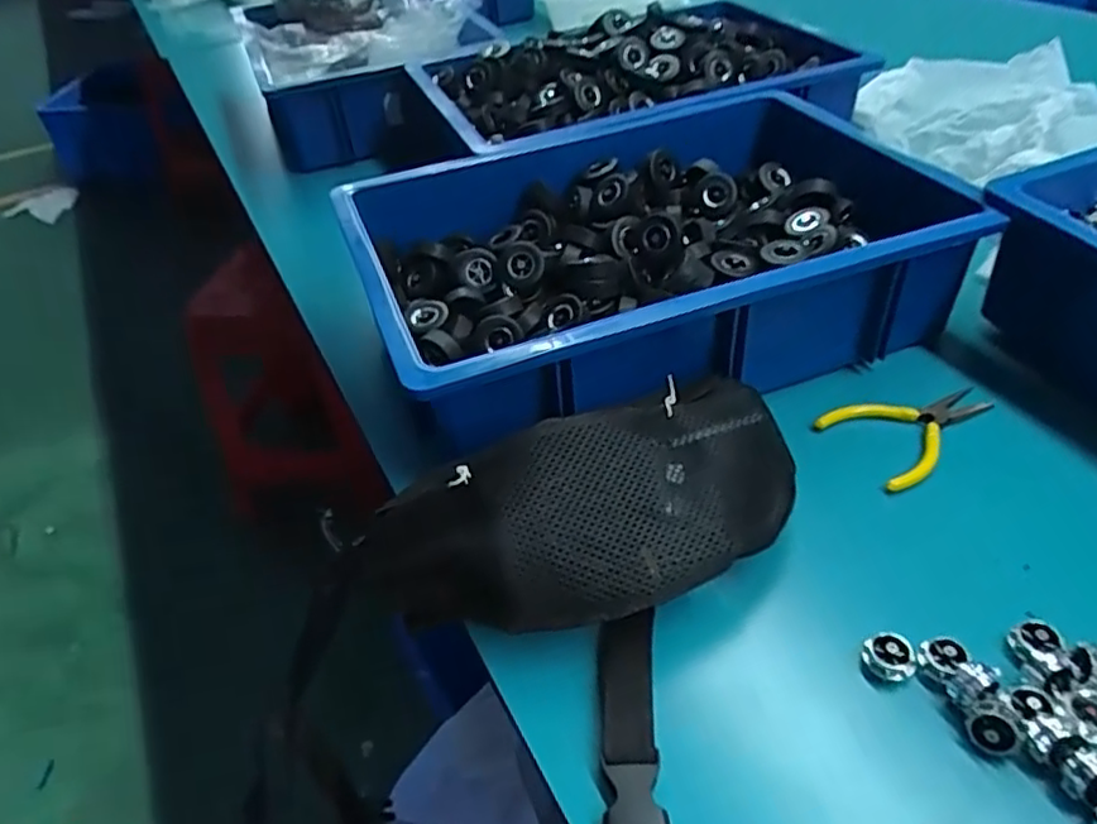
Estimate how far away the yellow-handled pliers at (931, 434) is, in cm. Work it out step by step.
Edge pixels: (971, 391), (885, 484)
Physical size parallel to the image plane ≈ 9.0 cm
Size in pixels = √((971 - 885)² + (484 - 391)²) = 127 px
Focal length ≈ 770 px
Distance = focal length · physical size / size in pixels = 770 · 9.0 / 127 = 54.6 cm
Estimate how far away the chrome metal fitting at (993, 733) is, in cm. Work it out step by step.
Edge pixels: (965, 732), (1021, 732)
Physical size parallel to the image plane ≈ 2.7 cm
Size in pixels = 1021 - 965 = 56 px
Distance = focal length · physical size / size in pixels = 770 · 2.7 / 56 = 37.1 cm
